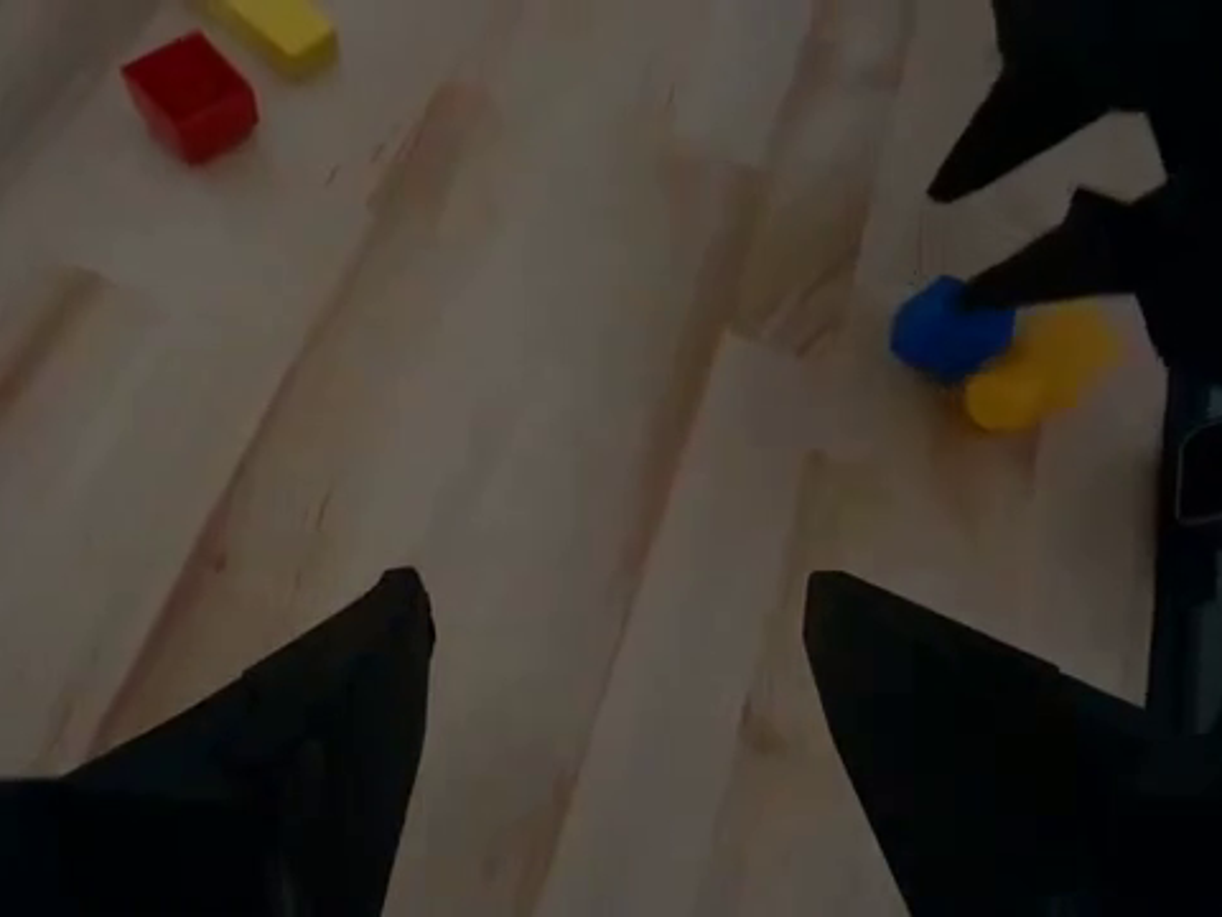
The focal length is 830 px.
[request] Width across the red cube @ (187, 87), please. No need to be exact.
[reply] 4 centimeters
